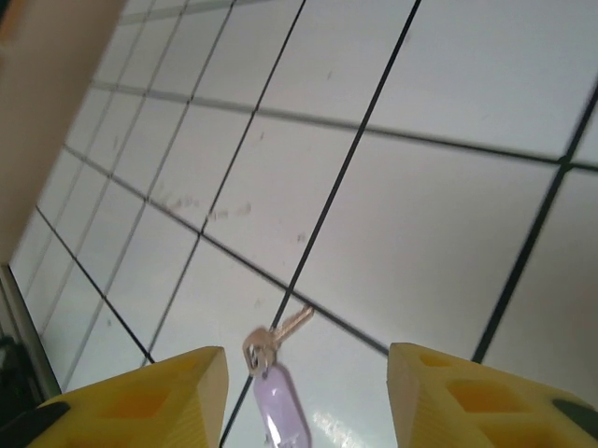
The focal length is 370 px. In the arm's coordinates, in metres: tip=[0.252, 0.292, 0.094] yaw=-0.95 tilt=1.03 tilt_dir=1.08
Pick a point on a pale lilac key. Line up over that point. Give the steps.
Pale lilac key: at (278, 406)
Going straight down, the gripper lands at: (426, 370)
Error right in the image: about -0.081 m
Error up in the image: about -0.013 m
Image right, in the arm's axes = (cos(yaw), sin(yaw)) = (cos(-0.95), sin(-0.95)) = (0.582, -0.813)
Image up, in the arm's axes = (-sin(yaw), cos(yaw)) = (0.813, 0.582)
Move = error right * image right + error up * image up = -0.081 * (0.582, -0.813) + (-0.013) * (0.813, 0.582) = (-0.058, 0.058) m
Goal = tip + move = (0.252, 0.292) + (-0.058, 0.058) = (0.194, 0.350) m
Distance to move = sqrt((-0.058)^2 + 0.058^2) = 0.082 m
Lined up already (within 0.02 m)? 0.082 >= 0.02, so no
